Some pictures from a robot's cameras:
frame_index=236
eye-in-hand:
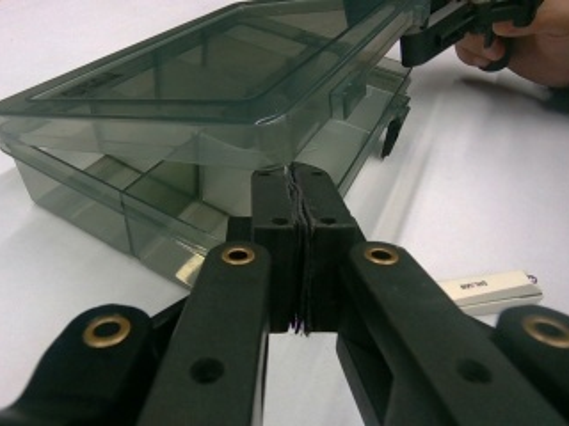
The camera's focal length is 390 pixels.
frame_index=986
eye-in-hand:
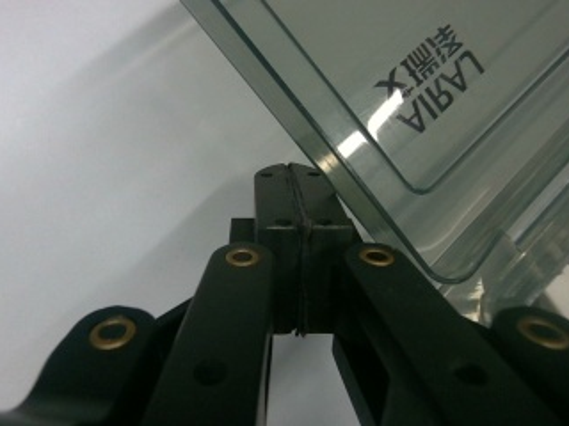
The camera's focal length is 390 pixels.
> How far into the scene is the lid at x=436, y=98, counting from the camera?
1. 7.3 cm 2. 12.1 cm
2
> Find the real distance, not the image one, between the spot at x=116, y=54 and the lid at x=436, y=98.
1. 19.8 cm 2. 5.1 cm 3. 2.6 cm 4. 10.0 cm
4
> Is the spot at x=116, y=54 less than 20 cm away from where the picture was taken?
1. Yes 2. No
1
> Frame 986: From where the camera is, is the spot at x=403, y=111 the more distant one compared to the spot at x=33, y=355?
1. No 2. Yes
2
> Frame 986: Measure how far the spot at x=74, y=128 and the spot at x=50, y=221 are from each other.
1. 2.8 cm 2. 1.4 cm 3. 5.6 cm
1
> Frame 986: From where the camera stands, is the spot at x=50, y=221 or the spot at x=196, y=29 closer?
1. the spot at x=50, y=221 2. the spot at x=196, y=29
1
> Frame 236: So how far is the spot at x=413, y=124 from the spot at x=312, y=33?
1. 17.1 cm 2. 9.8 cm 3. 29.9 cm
2
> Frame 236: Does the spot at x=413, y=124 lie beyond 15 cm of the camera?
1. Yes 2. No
1
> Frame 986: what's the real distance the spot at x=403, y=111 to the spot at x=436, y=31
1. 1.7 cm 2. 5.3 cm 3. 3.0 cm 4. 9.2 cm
3
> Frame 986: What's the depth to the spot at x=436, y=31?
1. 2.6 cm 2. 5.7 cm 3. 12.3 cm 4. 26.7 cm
3
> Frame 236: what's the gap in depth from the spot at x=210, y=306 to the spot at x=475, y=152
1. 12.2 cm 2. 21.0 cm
2
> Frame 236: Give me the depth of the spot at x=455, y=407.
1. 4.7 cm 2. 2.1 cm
1
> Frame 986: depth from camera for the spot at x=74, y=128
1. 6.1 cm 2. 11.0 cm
2
